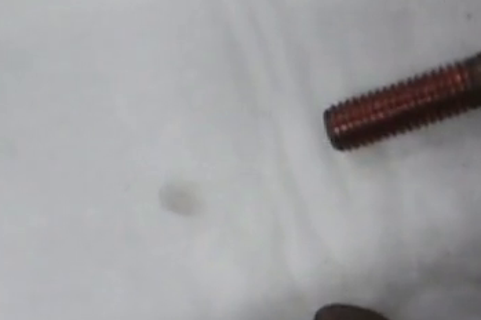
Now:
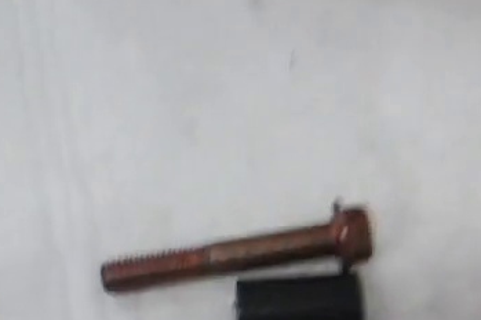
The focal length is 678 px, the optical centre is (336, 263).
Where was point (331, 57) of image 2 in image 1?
out of view
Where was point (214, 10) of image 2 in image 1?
out of view
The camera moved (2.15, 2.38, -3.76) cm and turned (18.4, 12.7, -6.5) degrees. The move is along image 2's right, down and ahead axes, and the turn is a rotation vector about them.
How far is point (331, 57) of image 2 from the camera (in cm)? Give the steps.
Match in image 1: out of view, so can't triangulate
Estimated depth ≈ 17.2 cm
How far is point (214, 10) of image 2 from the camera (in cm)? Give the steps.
Match in image 1: out of view, so can't triangulate
Estimated depth ≈ 17.1 cm
